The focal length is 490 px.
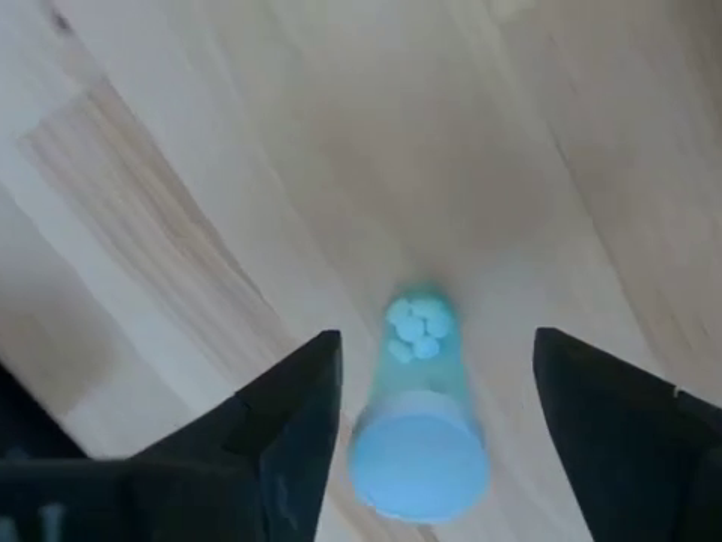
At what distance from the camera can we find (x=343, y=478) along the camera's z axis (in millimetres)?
174

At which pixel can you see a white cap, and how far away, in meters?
(418,461), 0.090 meters

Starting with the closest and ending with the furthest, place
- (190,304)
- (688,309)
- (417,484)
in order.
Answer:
(417,484), (688,309), (190,304)

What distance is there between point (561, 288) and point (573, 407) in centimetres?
5.7

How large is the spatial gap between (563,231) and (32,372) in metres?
0.180

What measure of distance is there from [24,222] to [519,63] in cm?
15.0

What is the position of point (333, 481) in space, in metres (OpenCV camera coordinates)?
(-0.010, 0.074, 0.175)

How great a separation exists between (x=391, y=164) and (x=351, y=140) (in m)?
0.013

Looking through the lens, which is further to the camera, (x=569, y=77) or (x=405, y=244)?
(x=405, y=244)

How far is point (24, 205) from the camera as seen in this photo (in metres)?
0.154

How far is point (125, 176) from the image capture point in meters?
0.146

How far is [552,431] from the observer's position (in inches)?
3.93

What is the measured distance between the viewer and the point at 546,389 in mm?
101

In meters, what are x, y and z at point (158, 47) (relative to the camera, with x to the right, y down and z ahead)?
(-0.052, -0.058, 0.132)

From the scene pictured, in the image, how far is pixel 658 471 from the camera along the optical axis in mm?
65

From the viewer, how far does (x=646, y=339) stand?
0.461 ft

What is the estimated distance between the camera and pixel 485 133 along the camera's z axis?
5.02 inches

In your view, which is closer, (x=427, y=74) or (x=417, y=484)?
(x=417, y=484)
